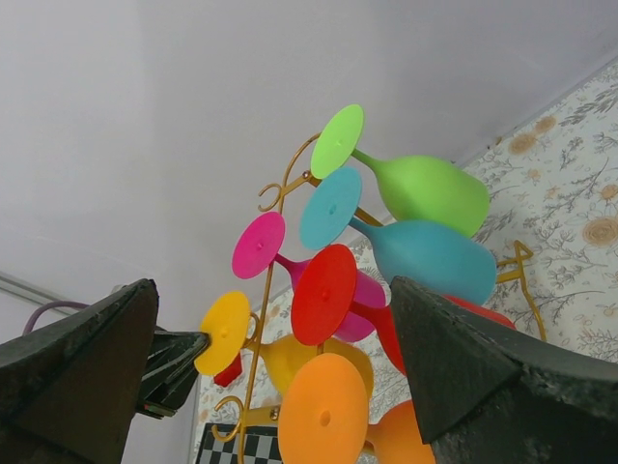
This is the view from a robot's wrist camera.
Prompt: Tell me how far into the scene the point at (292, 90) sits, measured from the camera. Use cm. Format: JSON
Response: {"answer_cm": 63.7}

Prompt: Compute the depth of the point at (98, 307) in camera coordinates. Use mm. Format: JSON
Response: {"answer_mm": 108}

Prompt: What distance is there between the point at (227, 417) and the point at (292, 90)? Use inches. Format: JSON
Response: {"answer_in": 26.2}

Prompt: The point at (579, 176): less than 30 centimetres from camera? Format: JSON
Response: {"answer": false}

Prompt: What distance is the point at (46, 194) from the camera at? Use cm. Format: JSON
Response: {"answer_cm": 72.4}

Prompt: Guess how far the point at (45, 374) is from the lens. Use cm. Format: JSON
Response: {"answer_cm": 7.4}

